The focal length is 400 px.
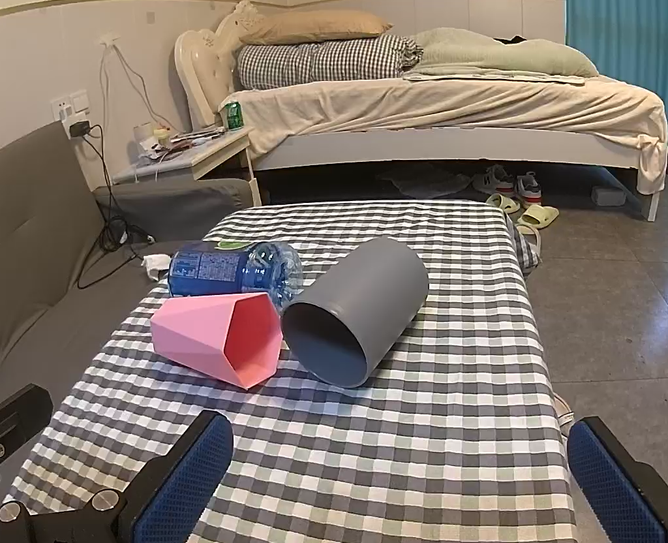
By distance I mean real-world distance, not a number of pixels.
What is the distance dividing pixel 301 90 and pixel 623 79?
8.528ft

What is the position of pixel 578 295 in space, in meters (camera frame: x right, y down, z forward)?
(0.756, 0.068, 1.087)

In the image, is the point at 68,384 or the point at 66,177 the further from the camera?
the point at 66,177

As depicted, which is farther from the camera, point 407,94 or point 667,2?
point 667,2

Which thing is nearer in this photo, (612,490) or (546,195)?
(612,490)

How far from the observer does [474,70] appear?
169.5cm

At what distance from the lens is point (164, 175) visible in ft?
4.18

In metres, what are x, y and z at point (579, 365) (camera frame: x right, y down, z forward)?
(0.611, 0.232, 0.854)

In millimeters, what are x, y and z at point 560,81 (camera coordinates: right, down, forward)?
(936, -853, 1399)

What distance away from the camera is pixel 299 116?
65.44 inches

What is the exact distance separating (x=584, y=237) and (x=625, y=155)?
1.389 ft

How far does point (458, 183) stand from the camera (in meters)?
1.93

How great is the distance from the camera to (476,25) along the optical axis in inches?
97.59

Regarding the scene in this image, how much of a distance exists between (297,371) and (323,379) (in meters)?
0.03

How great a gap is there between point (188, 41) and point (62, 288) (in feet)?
4.08

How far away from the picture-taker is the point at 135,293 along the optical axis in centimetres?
87.4

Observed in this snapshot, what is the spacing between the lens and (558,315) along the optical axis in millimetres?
1031

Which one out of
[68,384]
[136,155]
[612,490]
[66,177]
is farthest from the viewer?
[136,155]

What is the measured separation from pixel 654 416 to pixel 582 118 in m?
1.19

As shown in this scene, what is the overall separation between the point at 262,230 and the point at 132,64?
1368 millimetres

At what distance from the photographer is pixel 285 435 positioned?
24.4cm

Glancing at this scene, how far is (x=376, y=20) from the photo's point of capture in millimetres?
1705

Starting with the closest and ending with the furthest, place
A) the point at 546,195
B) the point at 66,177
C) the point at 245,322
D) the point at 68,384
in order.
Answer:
the point at 245,322 → the point at 68,384 → the point at 66,177 → the point at 546,195
